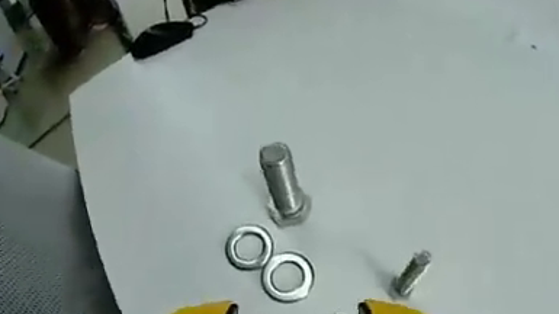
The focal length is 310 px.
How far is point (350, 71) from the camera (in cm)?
32.8
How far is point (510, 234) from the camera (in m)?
0.19
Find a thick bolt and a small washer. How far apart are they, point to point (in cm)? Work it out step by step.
Thick bolt: at (288, 207), depth ≈ 21.3 cm
Small washer: at (240, 263), depth ≈ 21.0 cm
Offset across the image ≈ 5.3 cm
Depth offset = 21.3 - 21.0 = 0.3 cm
Straight-line distance = √(offset across the image² + depth offset²) = √(5.3² + 0.3²) = 5.3 cm
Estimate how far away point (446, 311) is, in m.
0.17
